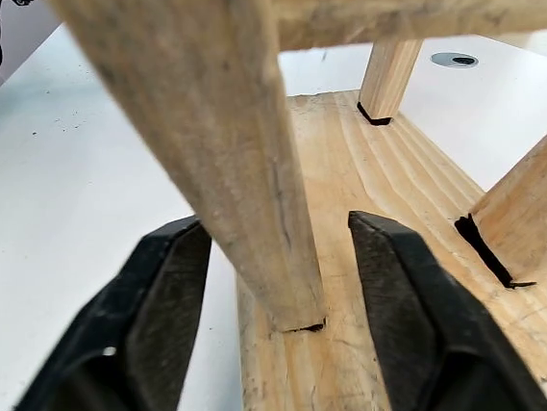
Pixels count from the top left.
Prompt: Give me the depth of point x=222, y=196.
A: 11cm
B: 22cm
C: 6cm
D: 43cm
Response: C

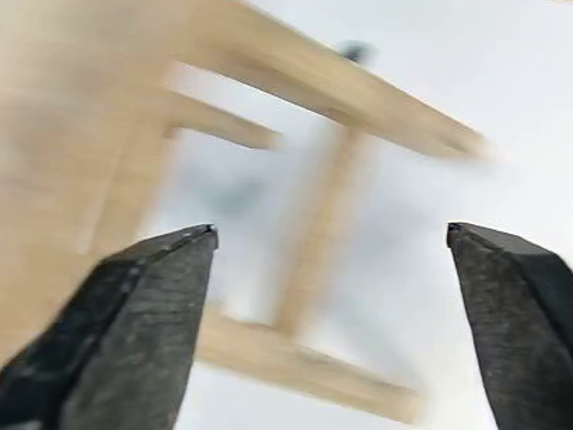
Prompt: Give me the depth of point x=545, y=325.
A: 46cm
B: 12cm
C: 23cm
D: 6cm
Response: D

